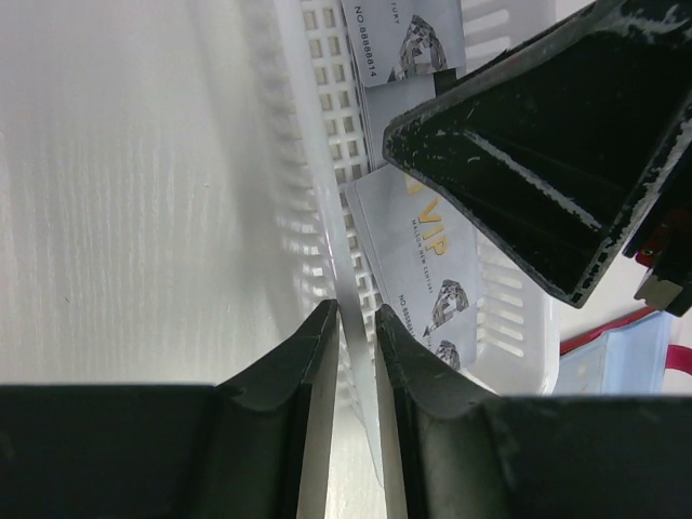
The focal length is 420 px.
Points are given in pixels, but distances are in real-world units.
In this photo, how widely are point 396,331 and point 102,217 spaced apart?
0.338 feet

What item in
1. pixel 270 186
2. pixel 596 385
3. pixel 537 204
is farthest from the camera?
pixel 596 385

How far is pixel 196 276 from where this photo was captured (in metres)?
0.157

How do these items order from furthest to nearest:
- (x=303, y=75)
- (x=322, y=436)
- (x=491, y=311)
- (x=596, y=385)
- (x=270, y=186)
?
(x=596, y=385) > (x=491, y=311) > (x=270, y=186) > (x=303, y=75) > (x=322, y=436)

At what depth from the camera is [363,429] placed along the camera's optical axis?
0.682 feet

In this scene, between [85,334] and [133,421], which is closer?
[133,421]

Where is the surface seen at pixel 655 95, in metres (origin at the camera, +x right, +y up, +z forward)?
(0.060, 0.032, 0.082)

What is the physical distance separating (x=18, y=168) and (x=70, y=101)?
25mm

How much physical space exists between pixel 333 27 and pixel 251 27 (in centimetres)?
3.1

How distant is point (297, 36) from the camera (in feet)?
0.470

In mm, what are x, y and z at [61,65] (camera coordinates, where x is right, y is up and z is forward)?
(-87, 58, 125)

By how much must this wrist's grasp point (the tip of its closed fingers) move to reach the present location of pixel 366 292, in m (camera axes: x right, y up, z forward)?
(0.005, 0.005, 0.037)

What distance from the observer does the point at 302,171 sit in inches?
6.55

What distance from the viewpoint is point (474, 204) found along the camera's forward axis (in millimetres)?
126

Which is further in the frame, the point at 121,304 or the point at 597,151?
the point at 121,304

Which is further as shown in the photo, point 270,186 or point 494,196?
point 270,186

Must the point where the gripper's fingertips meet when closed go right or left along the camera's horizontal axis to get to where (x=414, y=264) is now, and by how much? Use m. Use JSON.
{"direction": "right", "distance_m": 0.028}

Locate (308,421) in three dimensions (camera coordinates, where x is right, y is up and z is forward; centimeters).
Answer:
(-0.6, -2.3, 6.1)

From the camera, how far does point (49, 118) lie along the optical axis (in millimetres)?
126

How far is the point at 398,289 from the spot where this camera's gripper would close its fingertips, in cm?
4.9

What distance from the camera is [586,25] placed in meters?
0.085

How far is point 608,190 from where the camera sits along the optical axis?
3.77 inches

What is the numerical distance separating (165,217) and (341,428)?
0.126 metres

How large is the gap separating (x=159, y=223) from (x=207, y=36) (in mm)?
65

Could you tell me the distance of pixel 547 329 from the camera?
0.670 feet

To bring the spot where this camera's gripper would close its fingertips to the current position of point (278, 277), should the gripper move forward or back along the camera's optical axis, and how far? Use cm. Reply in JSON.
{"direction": "forward", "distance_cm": 2.2}

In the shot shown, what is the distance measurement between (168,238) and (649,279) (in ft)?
0.472
